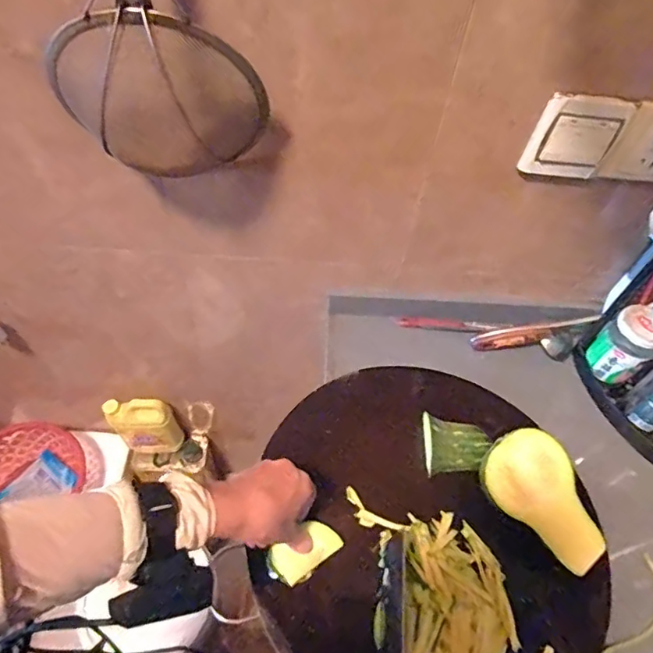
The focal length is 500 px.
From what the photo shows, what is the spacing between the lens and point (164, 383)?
1.176 meters

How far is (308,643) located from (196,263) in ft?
1.602

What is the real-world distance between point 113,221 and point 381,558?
55.8cm

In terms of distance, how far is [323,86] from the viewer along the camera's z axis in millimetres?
482

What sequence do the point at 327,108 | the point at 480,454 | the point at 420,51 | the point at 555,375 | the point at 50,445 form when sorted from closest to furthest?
the point at 420,51
the point at 327,108
the point at 480,454
the point at 555,375
the point at 50,445

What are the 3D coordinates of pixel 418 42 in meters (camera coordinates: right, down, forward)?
(0.083, -0.256, 0.448)

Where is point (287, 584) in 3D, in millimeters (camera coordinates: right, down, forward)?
(-39, 254, 497)

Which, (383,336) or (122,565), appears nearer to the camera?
(122,565)

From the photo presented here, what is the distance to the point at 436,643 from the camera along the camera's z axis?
46.1cm

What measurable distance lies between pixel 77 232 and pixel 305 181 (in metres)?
0.365

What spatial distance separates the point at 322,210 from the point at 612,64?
1.083 ft

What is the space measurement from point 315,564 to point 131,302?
49.2cm

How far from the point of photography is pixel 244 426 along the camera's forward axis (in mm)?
1215

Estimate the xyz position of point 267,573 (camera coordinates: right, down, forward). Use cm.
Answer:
(-6.1, 25.0, 51.1)

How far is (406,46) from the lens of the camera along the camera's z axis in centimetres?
45.1

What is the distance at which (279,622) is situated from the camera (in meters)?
0.491

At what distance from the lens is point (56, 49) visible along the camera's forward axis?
428mm

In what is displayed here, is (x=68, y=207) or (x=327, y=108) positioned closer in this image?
(x=327, y=108)

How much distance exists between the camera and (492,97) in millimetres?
479

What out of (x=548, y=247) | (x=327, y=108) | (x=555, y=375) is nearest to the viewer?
(x=327, y=108)

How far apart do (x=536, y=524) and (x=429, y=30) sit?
0.482m

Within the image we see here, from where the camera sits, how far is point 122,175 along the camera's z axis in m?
0.630
